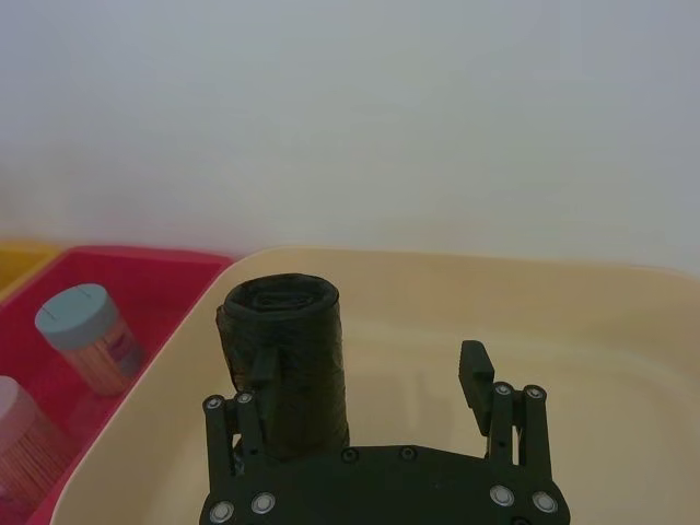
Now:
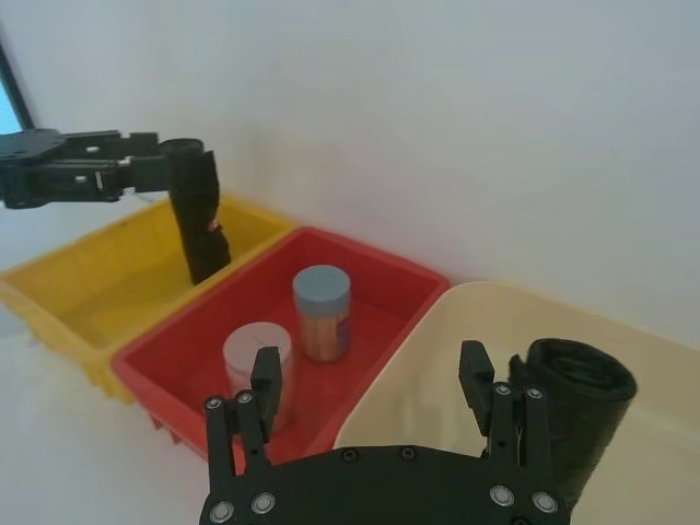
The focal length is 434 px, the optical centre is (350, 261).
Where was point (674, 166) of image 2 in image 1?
[376, 71]
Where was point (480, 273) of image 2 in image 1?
[264, 242]
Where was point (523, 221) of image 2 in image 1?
[274, 173]
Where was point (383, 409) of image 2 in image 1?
[162, 428]
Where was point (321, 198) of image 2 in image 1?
[78, 211]
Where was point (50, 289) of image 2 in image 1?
out of view
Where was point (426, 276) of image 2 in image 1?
[206, 262]
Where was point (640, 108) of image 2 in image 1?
[319, 16]
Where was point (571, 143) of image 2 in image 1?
[277, 74]
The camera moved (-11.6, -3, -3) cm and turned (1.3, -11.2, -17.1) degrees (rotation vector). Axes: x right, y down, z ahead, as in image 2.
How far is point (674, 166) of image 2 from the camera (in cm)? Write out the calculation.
In image 1: (376, 71)
Lens distortion: small
Corrected for the turn = (376, 71) rotated by (-1.3, 11.2, 17.1) degrees = (518, 104)
Shift in x = 518 - 674 = -156 px
Pixels from centre = 518 - 350 = 168 px
Depth = (focal length * move right - pixels from centre * move ahead) / shift = (434 * (-11.6) - 168 * (-3)) / (-156) = (-5034.4 - (-504)) / (-156) = -4530.4 / (-156) = 29.0 cm
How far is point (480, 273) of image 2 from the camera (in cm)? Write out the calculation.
In image 1: (264, 242)
Lens distortion: small
Corrected for the turn = (264, 242) rotated by (-1.3, 11.2, 17.1) degrees = (356, 240)
Shift in x = 356 - 480 = -124 px
Pixels from centre = 356 - 350 = 6 px
Depth = (focal length * move right - pixels from centre * move ahead) / shift = (434 * (-11.6) - 6 * (-3)) / (-124) = (-5034.4 - (-18)) / (-124) = -5016.4 / (-124) = 40.5 cm
